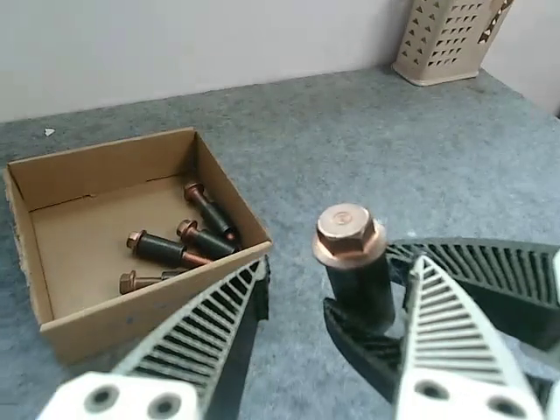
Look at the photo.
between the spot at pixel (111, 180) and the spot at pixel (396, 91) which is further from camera the spot at pixel (396, 91)
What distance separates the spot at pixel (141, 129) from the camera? ~16.6 in
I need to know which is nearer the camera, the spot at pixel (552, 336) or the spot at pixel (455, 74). the spot at pixel (552, 336)
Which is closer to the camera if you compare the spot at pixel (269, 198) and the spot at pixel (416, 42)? the spot at pixel (269, 198)
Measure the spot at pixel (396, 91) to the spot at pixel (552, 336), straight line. ~20.4 in
